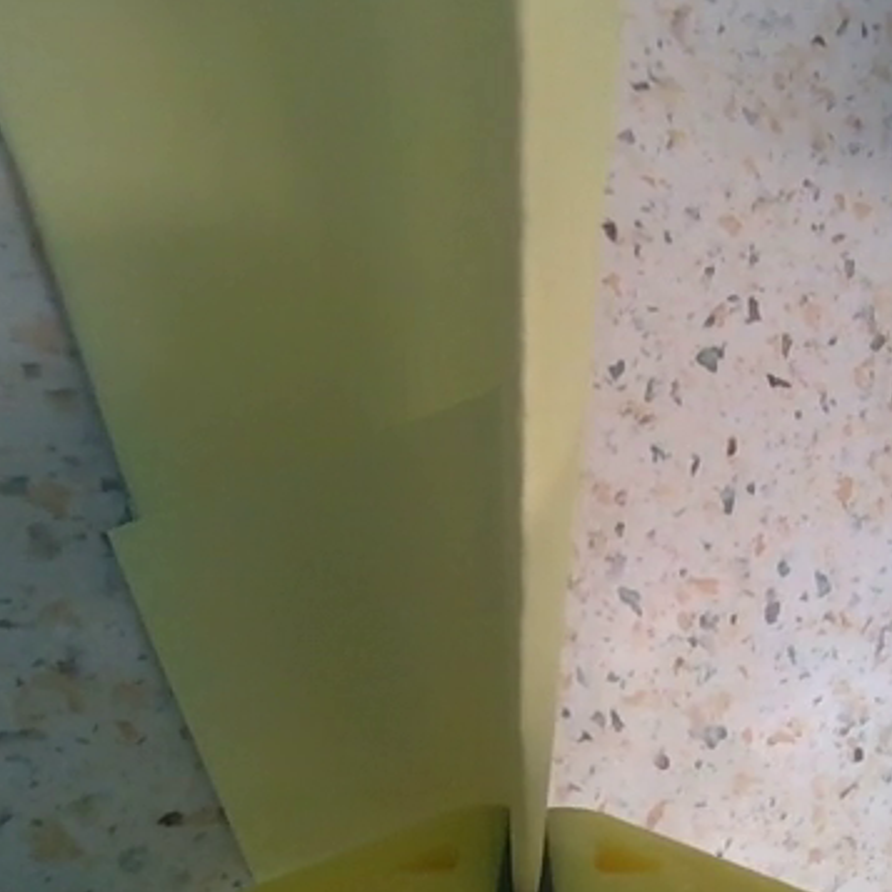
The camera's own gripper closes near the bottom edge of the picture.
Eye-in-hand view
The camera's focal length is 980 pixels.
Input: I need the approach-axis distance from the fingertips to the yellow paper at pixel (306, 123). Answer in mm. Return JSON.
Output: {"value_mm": 32}
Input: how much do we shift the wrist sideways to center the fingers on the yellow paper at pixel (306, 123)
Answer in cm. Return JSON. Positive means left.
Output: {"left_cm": 2.2}
